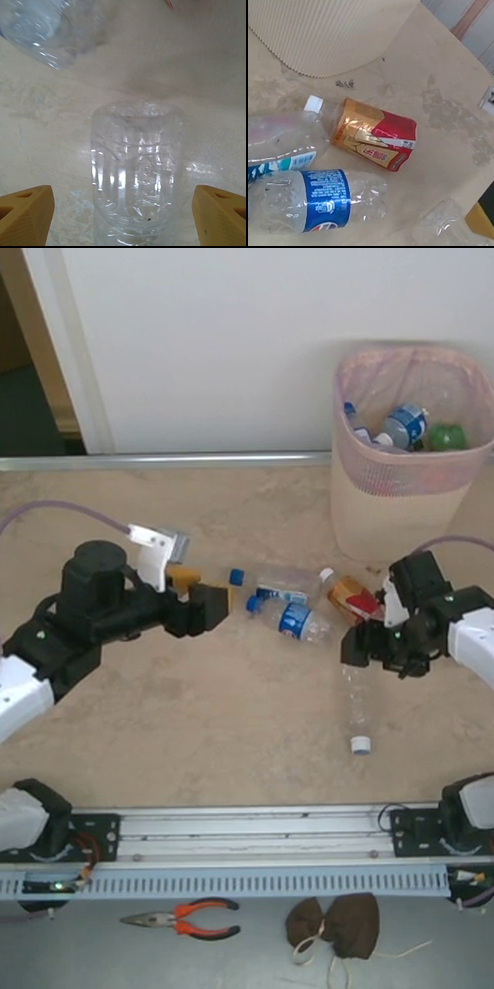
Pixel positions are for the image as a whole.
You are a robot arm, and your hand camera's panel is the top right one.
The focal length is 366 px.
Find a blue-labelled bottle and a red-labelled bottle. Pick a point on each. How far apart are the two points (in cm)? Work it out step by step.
Blue-labelled bottle: at (317, 201), depth ~ 32.1 cm
Red-labelled bottle: at (377, 137), depth ~ 40.2 cm
Offset across the image ~ 7.5 cm
Depth offset = 40.2 - 32.1 = 8.1 cm
Distance = sqrt(offset across the image**2 + depth offset**2) = sqrt(7.5**2 + 8.1**2) = 11.0 cm
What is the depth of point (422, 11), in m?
0.728
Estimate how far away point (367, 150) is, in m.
0.409
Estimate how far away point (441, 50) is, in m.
0.671
